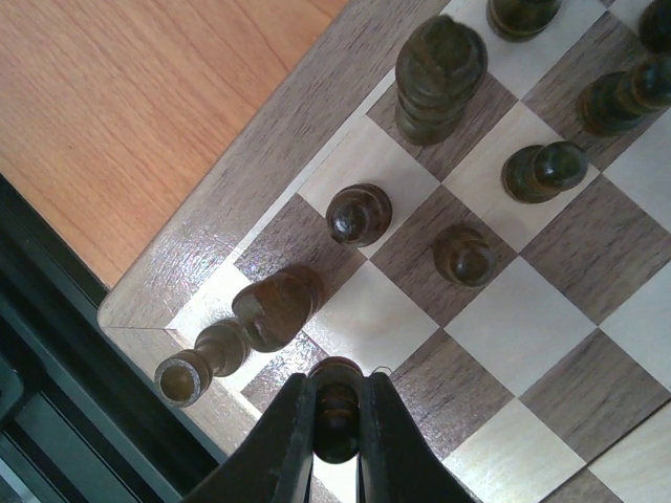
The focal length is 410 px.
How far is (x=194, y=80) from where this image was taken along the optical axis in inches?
5.96

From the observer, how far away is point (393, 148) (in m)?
0.119

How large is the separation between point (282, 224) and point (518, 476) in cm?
10.5

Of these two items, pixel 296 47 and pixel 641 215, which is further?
pixel 296 47

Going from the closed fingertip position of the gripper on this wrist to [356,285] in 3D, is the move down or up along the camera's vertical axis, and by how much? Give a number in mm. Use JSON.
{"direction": "up", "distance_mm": 23}

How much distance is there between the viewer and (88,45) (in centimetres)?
15.6

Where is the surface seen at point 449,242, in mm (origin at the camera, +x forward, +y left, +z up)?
(104, -29, 2)

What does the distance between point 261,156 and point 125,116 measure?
70mm

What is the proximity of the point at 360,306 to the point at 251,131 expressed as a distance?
6.3 centimetres

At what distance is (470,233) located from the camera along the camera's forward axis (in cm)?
11.0

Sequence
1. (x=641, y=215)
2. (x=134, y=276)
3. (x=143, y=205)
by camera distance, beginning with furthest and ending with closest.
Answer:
(x=143, y=205) → (x=134, y=276) → (x=641, y=215)

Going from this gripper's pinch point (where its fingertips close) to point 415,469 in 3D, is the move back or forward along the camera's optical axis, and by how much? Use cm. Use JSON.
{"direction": "back", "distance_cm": 4.1}

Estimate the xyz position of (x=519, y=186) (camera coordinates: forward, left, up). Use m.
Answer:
(0.105, -0.047, 0.017)

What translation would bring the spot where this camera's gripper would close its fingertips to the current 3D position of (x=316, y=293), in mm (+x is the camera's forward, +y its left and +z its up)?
(24, 7, 21)

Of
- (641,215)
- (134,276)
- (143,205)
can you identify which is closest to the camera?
(641,215)

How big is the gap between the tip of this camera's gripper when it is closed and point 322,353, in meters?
0.034

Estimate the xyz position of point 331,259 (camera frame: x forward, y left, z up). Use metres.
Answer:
(0.125, 0.001, -0.003)

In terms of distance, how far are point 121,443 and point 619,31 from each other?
23.1 centimetres

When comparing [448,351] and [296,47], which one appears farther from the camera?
[296,47]

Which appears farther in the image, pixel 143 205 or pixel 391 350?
pixel 143 205

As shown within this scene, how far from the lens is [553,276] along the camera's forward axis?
0.115 metres

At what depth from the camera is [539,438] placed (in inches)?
4.75

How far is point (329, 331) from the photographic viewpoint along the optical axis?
0.419 feet

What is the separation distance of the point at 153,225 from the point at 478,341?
12.5 cm

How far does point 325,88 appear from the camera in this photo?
0.395 ft

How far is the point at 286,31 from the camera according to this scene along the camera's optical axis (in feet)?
0.474
